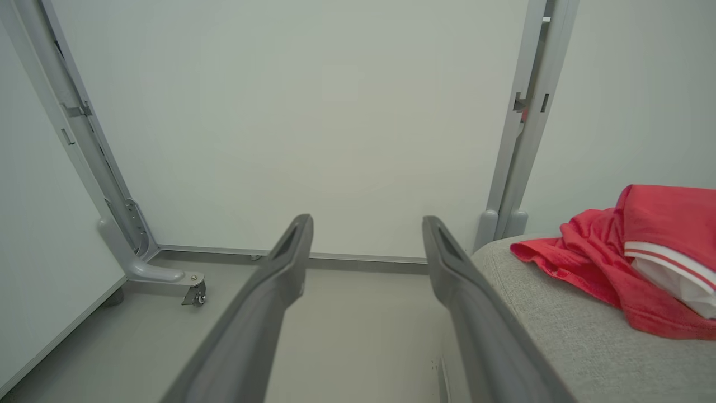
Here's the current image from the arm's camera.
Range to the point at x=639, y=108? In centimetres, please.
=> 51.7 cm
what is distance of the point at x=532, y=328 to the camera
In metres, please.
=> 0.276 m
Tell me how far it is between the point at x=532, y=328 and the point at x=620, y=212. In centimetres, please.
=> 16.9 cm
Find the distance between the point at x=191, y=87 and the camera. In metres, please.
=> 0.599 m
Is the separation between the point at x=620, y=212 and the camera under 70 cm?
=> Yep
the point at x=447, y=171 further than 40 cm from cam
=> Yep
